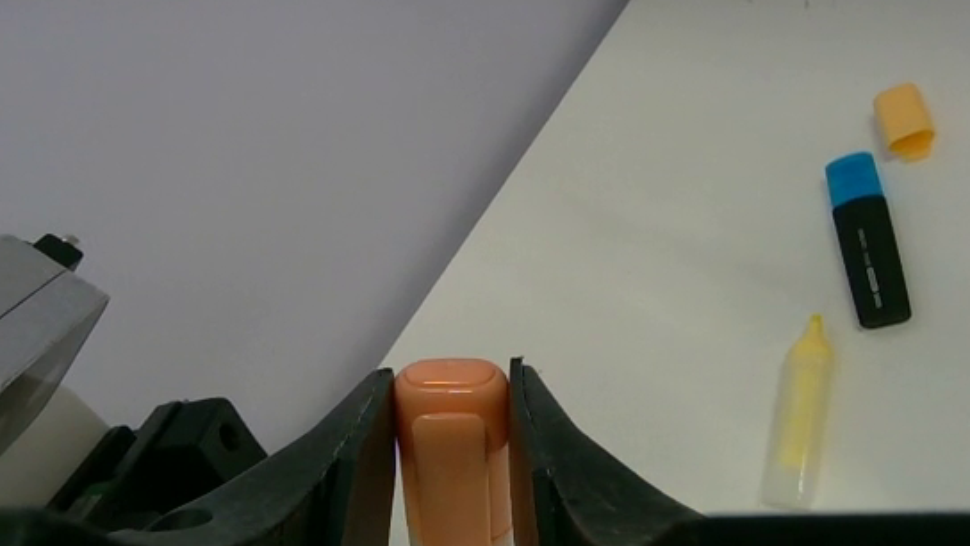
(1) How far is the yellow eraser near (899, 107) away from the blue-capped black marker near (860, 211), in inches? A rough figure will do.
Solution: Around 3 in, point to point.
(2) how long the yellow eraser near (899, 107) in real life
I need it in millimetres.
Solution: Approximately 44 mm.
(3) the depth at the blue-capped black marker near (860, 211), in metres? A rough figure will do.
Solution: I'd estimate 0.38 m.
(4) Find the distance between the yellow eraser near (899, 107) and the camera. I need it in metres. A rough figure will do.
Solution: Close to 0.39 m.
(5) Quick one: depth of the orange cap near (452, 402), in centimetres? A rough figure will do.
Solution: I'd estimate 13 cm.
